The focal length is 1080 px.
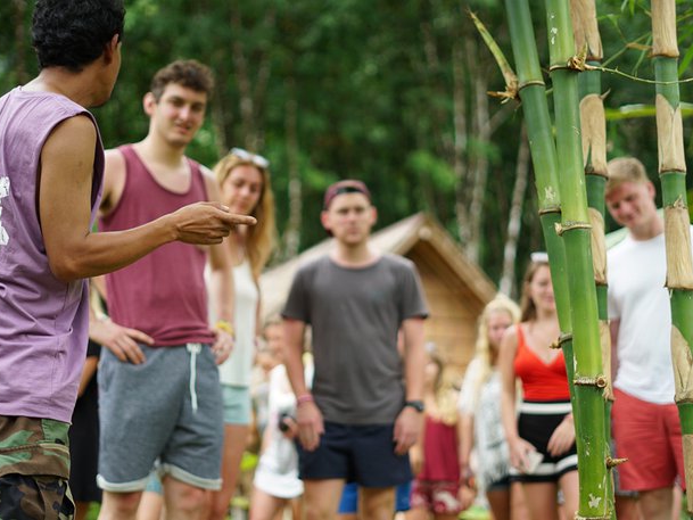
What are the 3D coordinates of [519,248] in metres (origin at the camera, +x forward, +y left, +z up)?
(29.12, -4.68, 0.31)

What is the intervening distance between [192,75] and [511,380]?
2.63 metres

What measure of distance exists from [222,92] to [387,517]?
1983cm

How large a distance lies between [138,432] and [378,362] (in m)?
1.86

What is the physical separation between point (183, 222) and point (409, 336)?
3.55 metres

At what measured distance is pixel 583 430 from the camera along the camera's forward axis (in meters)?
2.38

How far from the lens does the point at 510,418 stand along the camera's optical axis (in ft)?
19.9

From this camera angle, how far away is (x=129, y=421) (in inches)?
171

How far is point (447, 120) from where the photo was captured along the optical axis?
2769 centimetres

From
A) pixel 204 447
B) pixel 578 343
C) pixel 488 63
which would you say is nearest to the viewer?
pixel 578 343

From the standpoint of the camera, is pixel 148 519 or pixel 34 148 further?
pixel 148 519

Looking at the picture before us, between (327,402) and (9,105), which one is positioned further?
(327,402)

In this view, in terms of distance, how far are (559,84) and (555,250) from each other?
38cm

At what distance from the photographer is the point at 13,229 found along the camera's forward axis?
262 centimetres

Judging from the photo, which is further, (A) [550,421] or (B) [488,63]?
(B) [488,63]

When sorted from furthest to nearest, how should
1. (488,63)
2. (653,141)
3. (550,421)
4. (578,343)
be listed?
(488,63) > (653,141) > (550,421) > (578,343)

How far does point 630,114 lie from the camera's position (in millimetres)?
6745

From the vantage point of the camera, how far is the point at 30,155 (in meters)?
2.59

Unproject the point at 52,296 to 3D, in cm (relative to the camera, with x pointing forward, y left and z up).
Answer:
(264, 72, -9)

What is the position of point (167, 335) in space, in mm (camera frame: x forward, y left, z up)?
(4496, 747, -314)

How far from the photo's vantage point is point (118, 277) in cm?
462

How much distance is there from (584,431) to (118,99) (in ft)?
55.1

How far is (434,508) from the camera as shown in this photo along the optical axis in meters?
9.11
